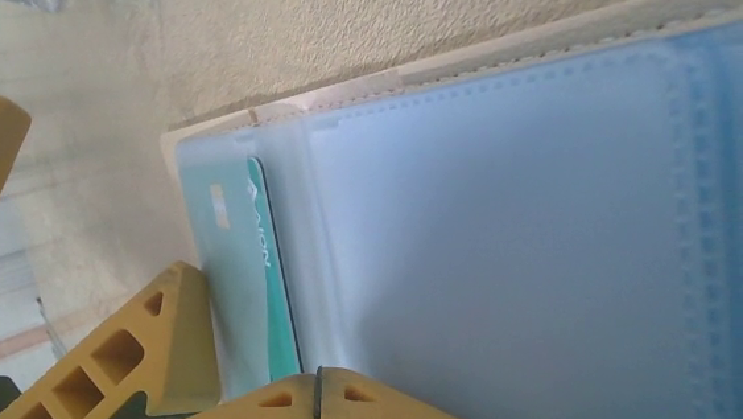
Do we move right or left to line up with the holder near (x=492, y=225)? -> I'm going with right.
